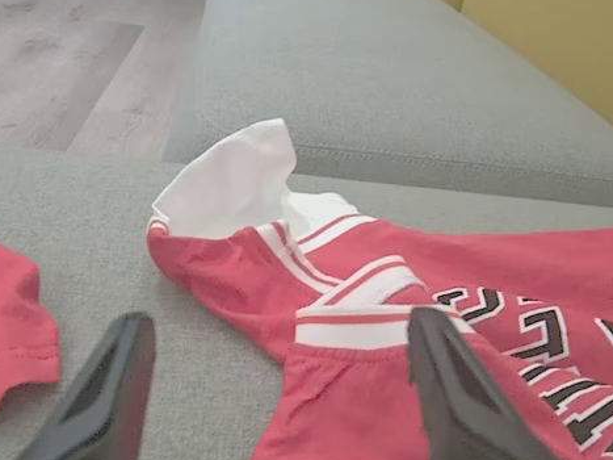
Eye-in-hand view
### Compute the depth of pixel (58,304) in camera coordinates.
Around 29.8 cm

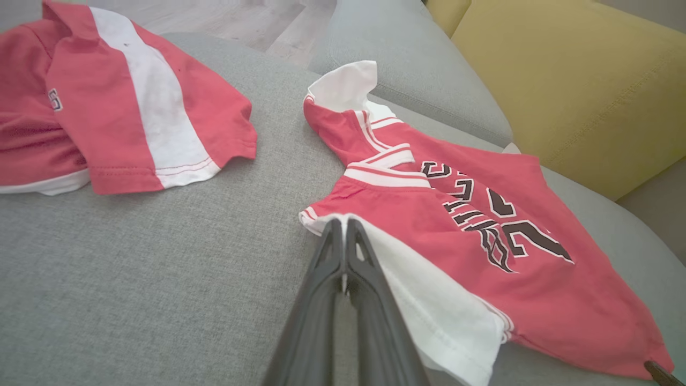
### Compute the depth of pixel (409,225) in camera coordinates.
Around 20.7 cm

